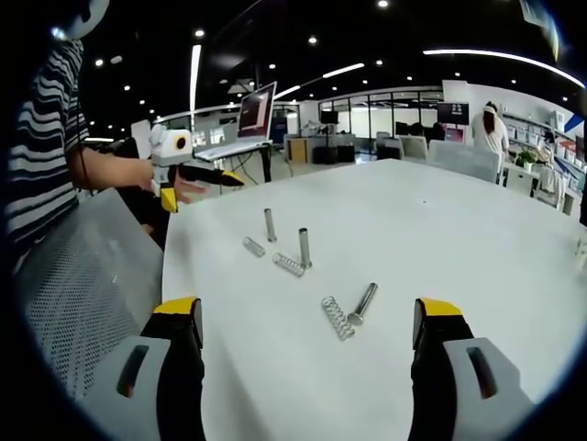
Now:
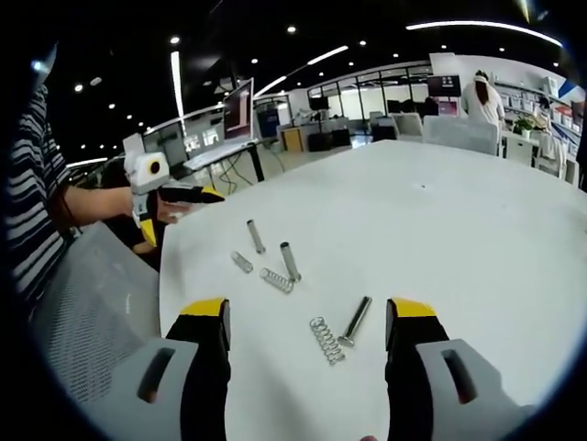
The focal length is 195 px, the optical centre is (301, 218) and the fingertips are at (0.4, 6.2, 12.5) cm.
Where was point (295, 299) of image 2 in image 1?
[306, 283]
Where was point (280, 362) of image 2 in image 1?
[292, 336]
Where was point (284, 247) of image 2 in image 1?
[303, 232]
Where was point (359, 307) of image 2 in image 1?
[367, 291]
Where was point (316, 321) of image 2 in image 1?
[328, 300]
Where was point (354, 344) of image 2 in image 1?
[363, 322]
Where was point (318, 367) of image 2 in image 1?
[330, 341]
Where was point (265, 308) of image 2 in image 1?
[277, 288]
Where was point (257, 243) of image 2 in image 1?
[270, 232]
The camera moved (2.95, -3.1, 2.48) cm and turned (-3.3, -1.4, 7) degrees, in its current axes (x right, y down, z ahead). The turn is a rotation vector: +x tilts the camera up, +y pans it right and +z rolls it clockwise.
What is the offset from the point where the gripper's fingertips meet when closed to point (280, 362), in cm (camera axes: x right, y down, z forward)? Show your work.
In image 1: (292, 336)
Lens distortion: too large to triangulate
Depth ≈ 14.8 cm
Right of the camera ≈ -2.0 cm
Down from the camera ≈ 13.8 cm
Offset = (right, down, depth) - fingertips = (-2.0, 13.8, 14.8) - (0.4, 6.2, 12.5) = (-2.4, 7.6, 2.3) cm
Between the fingers? no
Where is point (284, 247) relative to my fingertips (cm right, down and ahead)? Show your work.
In image 1: (303, 232)
Lens distortion: small
With the camera's turn undone = (303, 232) rotated by (3.3, 1.4, -7) degrees = (309, 220)
Disparity in y = 220 - 247 = -27 px
Pixels from centre = 220 - 218 = 2 px
Depth = (focal length · move down - pixels from centre · move ahead) / disparity = (195 · (-3.1) - 2 · 2.48) / (-27) = (-604.5 - 4.96) / (-27) = -609.46 / (-27) = 22.6 cm
Right of the camera = (x - centre x) · depth / focal length = (284 - 301) · 22.6 / 195 = -2.0 cm
Down from the camera = (y - centre y) · depth / focal length = (247 - 218) · 22.6 / 195 = 3.4 cm
Offset = (right, down, depth) - fingertips = (-2.0, 3.4, 22.6) - (0.4, 6.2, 12.5) = (-2.4, -2.8, 10.1) cm
Between the fingers? no
